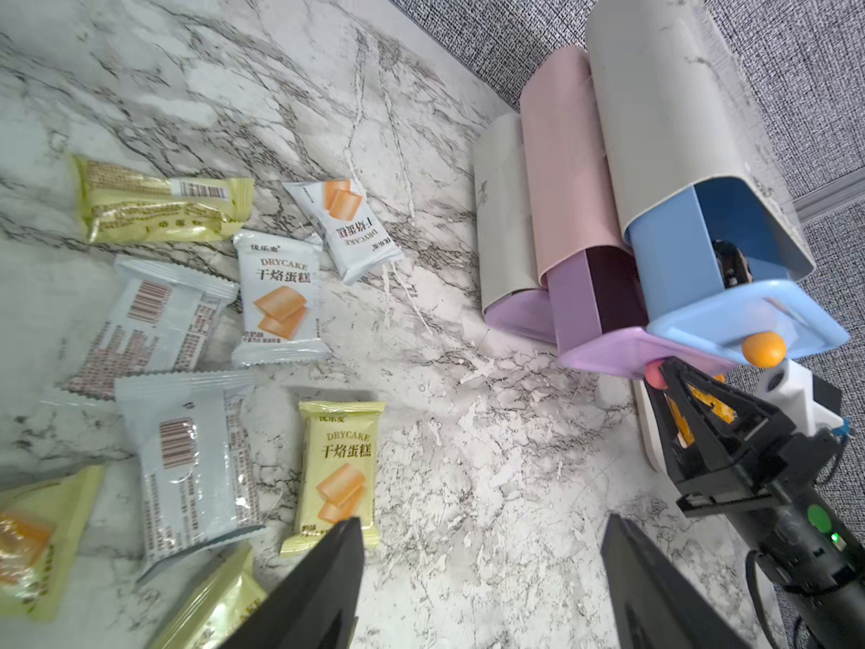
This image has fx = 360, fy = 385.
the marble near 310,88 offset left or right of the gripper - left 5.7 inches
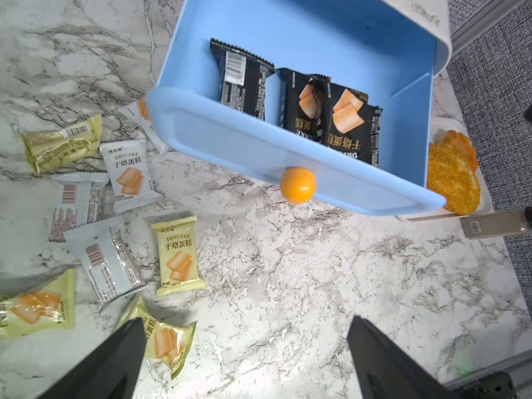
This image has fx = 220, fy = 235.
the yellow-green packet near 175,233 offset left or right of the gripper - left 3.2 inches
